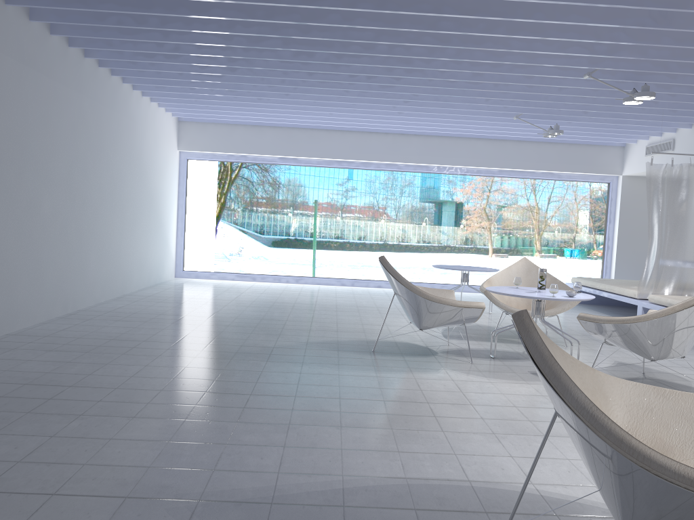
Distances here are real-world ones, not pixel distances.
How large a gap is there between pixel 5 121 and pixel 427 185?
7.88 meters

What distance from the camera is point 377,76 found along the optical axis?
6.20 metres

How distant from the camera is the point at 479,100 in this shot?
273 inches

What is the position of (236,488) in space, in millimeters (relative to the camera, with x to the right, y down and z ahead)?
(-404, 833, 2189)

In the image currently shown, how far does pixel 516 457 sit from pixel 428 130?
6.99 metres

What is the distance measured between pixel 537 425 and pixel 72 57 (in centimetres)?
505

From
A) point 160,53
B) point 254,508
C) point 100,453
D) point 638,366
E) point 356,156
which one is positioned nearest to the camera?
point 254,508

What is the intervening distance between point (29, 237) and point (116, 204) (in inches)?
78.4

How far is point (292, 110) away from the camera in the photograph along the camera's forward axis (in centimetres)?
793

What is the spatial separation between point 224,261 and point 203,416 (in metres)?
8.45

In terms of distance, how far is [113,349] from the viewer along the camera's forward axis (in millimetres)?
4302

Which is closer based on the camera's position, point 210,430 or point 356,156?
point 210,430

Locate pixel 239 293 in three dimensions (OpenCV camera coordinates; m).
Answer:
(-1.42, 0.44, 7.97)

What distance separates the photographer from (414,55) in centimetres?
516

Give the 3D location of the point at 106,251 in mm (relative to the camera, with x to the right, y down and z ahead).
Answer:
(-2643, -93, 6594)

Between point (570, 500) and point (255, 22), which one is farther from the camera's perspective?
point (255, 22)

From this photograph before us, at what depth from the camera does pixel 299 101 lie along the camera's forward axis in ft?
24.8

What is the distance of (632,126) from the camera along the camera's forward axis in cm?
804

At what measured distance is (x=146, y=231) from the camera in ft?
26.2

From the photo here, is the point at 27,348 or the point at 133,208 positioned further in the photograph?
the point at 133,208

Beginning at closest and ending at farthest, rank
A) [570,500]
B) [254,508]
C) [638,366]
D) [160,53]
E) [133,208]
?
1. [254,508]
2. [570,500]
3. [638,366]
4. [160,53]
5. [133,208]

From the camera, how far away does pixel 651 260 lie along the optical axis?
22.3 ft

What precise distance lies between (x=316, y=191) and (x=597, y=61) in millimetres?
6597
